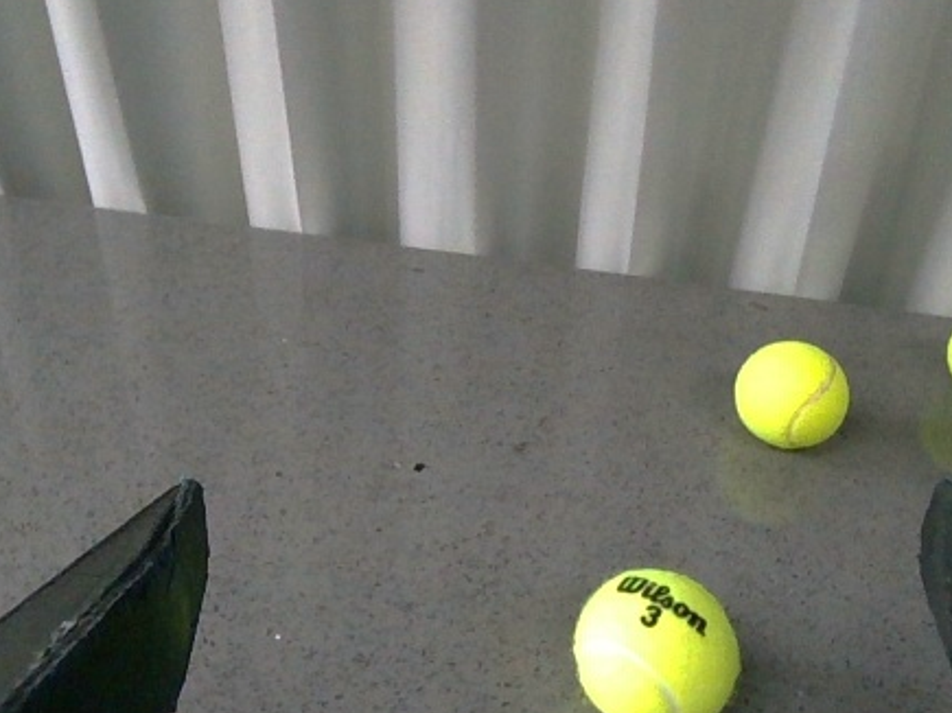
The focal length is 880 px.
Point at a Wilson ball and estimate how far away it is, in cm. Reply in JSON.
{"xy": [655, 637], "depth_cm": 35.4}
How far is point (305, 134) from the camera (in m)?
0.731
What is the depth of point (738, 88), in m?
0.646
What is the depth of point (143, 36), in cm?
72.3
